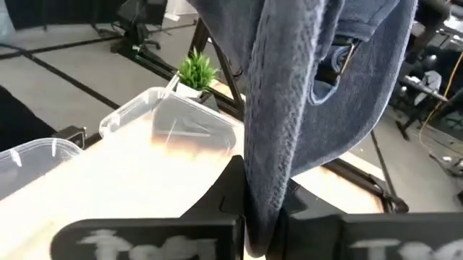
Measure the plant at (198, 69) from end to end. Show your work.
True span ≈ 9.8 cm
Edge pixels: (189, 86), (206, 56)
Apparent span = √((206 - 189)² + (86 - 56)²) = 34 px
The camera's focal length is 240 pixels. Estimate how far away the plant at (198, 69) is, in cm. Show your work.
Depth = focal length · true span / apparent span = 240 · 9.8 / 34 = 69.2 cm
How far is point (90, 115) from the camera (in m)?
1.89
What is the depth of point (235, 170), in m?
0.09
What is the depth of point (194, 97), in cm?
68.8
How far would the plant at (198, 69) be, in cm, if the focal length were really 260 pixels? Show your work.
Depth = focal length · true span / apparent span = 260 · 9.8 / 34 = 74.9 cm
